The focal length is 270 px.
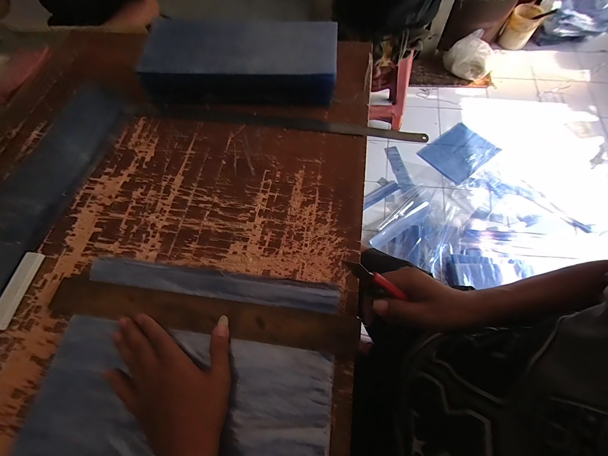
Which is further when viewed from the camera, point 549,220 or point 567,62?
point 567,62

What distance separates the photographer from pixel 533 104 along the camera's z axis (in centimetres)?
173.9

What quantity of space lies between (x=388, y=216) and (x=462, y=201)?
404 mm

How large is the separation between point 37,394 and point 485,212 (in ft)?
5.56

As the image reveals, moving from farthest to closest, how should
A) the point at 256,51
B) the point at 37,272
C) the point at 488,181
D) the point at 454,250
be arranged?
the point at 488,181
the point at 454,250
the point at 256,51
the point at 37,272

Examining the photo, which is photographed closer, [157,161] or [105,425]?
[105,425]

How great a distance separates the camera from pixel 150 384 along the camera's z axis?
1.026ft

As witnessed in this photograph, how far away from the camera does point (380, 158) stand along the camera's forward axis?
5.098 feet

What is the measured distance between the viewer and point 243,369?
1.118ft

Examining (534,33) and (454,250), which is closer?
(454,250)

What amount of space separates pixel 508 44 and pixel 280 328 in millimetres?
2625

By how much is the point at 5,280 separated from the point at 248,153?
0.42 metres

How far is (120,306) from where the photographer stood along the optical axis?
1.215ft

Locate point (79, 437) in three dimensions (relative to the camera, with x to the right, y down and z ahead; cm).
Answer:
(-26.4, 24.8, 31.4)

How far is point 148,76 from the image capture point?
504 mm

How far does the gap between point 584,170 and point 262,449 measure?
2.12m

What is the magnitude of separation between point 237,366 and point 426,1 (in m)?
1.37

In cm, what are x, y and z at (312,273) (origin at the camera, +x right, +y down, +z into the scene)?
(1.3, 6.9, 40.4)

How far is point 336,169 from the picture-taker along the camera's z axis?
1.584 feet

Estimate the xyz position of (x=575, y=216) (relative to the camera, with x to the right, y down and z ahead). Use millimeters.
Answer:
(1414, -62, 1387)

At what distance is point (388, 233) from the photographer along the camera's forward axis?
135.4 cm

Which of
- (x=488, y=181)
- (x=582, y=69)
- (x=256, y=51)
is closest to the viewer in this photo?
(x=256, y=51)

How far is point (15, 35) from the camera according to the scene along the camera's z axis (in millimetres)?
710
